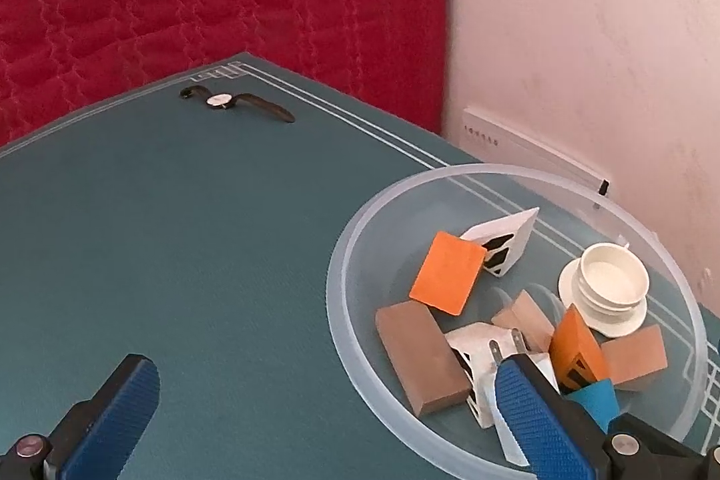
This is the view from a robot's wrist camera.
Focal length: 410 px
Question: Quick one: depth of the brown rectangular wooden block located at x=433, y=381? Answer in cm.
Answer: That's 17.7 cm.

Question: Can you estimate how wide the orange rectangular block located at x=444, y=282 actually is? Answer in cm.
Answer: Looks like 2.9 cm.

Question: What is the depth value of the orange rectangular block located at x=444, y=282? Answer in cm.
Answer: It's about 21.2 cm away.

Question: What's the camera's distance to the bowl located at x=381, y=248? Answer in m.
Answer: Looks like 0.241 m.

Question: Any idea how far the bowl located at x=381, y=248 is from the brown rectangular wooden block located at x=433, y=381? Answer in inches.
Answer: About 3.5 in, straight-line.

